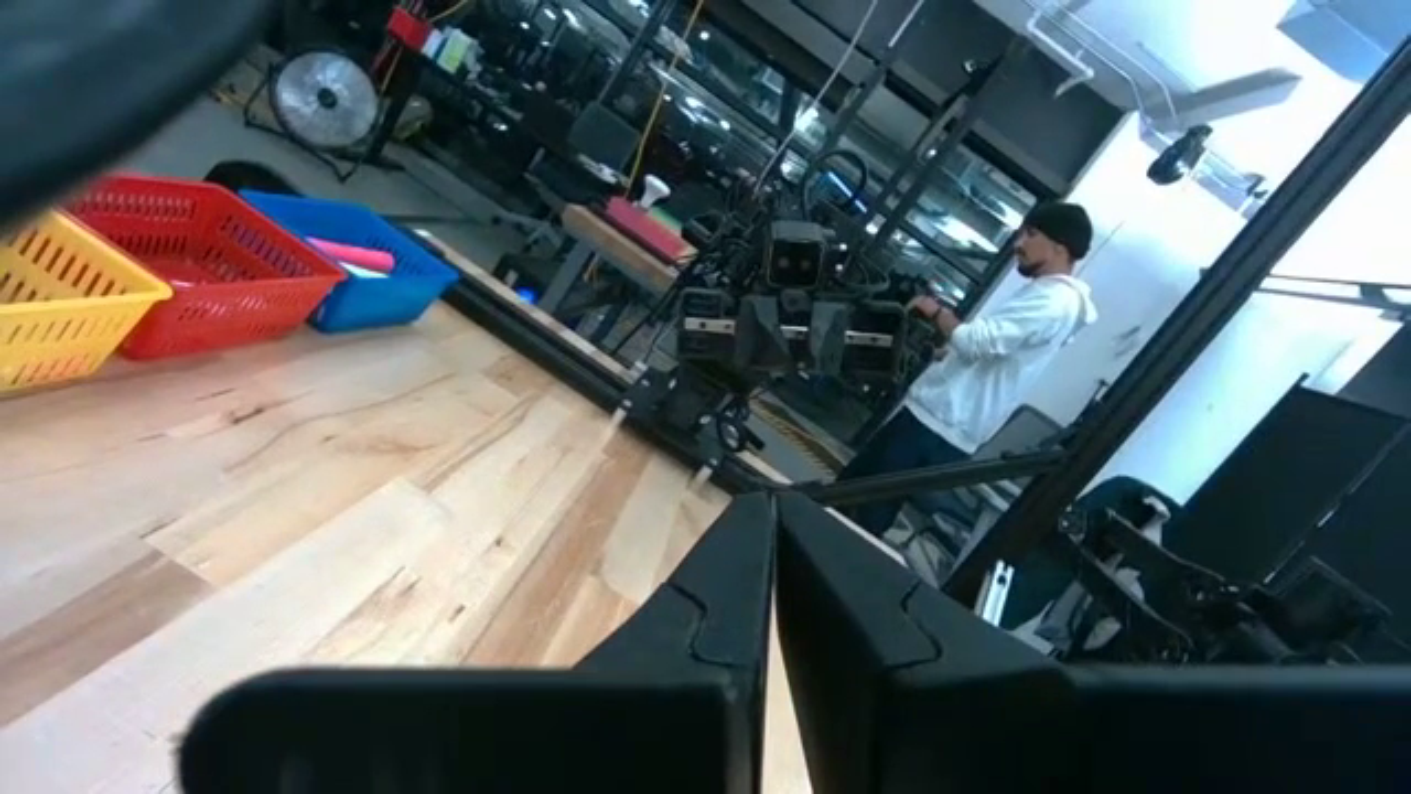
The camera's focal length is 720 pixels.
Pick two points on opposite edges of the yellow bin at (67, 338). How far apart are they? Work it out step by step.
Actual size ≈ 7.1 cm
Edges: (85, 228), (85, 373)
Size in pixels = 373 − 228 = 145 px
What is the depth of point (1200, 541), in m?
2.543
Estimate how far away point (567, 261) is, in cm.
206.8
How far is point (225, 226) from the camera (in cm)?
49.3
